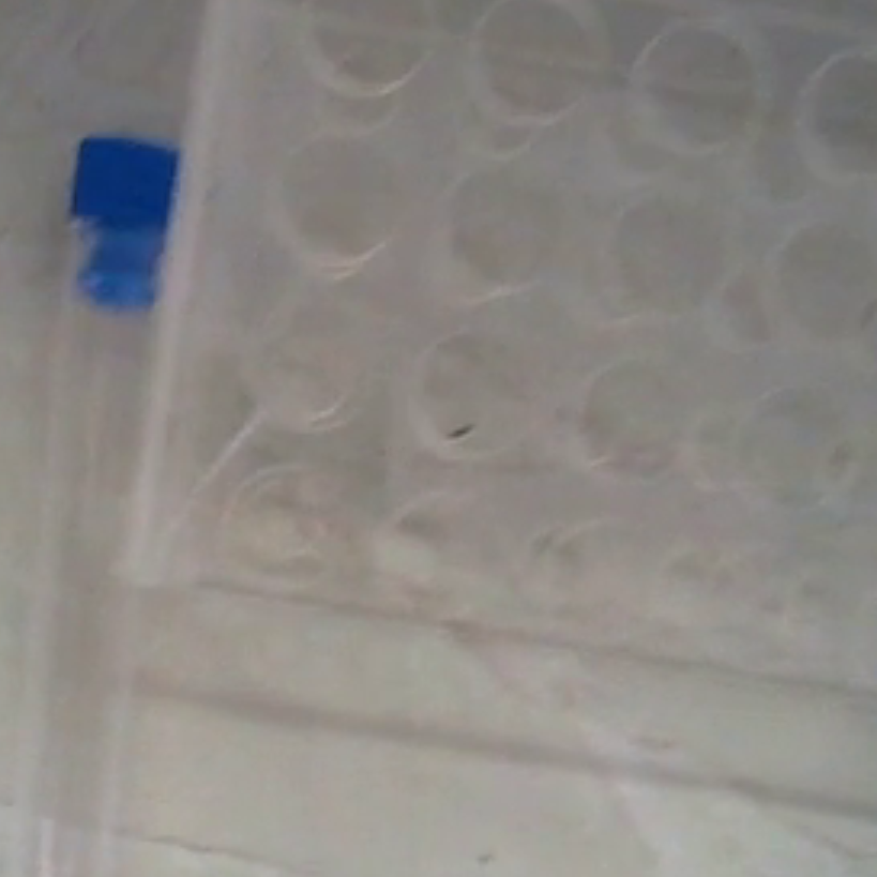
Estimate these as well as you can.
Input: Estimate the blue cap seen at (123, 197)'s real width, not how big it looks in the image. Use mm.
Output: Around 13 millimeters across.
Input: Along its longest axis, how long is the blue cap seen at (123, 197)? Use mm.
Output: I'd guess 22 millimeters.
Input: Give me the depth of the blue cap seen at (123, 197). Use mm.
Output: About 168 millimeters.
